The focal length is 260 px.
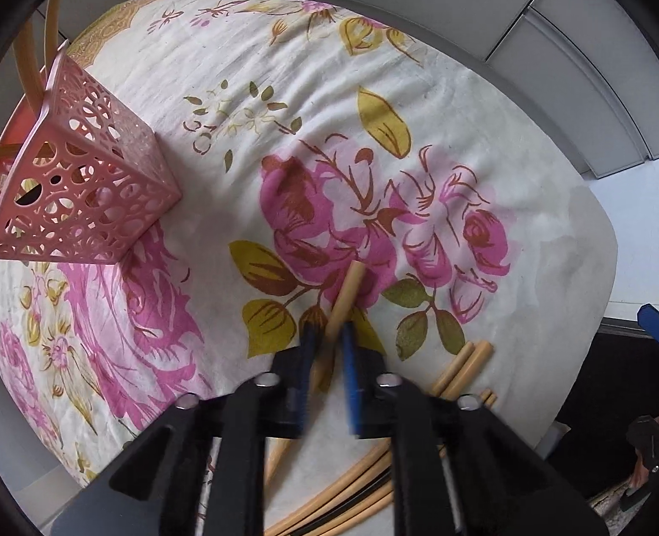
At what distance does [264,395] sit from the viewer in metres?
0.071

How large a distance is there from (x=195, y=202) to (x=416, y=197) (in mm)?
119

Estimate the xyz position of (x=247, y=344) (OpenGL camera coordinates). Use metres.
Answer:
(-0.042, -0.039, -0.125)

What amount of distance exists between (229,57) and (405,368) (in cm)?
22.7

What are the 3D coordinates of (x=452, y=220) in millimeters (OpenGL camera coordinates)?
(66, 25, -127)

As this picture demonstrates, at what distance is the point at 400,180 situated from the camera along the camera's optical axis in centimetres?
12.7

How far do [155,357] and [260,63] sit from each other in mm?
196

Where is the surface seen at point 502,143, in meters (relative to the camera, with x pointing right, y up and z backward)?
(0.112, 0.080, -0.127)

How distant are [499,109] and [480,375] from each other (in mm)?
176

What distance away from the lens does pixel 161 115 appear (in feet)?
0.420

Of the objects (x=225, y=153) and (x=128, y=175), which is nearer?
(x=128, y=175)

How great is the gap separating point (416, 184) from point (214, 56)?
0.556 feet

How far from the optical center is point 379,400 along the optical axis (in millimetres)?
75

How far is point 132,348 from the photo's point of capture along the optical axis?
0.123m

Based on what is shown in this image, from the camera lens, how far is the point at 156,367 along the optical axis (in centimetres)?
12.4

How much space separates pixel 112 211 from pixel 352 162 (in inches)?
4.91

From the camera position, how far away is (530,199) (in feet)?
0.416

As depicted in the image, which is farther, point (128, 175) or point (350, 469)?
point (350, 469)

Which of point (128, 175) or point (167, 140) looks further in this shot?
point (167, 140)

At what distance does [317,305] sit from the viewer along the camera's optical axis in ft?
0.413

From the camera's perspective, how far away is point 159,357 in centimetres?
12.4
